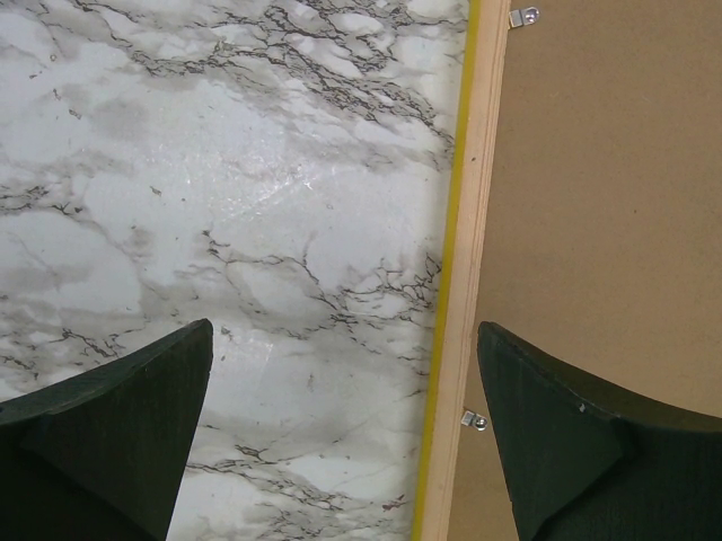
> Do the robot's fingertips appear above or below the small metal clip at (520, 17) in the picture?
Below.
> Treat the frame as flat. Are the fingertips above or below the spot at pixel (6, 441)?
Above.
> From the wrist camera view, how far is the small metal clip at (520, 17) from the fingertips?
185 mm.
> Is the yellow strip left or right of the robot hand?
Right.
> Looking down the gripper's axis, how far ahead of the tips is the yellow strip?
48 mm.
